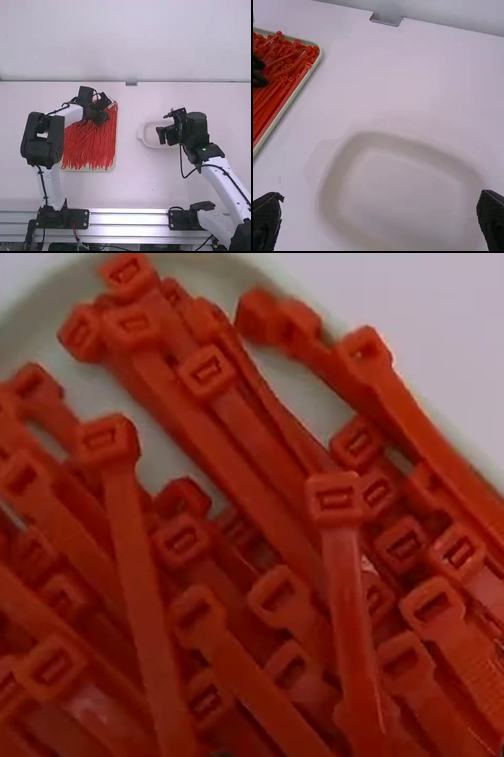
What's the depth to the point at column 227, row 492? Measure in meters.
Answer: 0.122
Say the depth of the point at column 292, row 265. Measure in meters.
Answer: 0.144
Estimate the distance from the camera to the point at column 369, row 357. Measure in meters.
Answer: 0.116
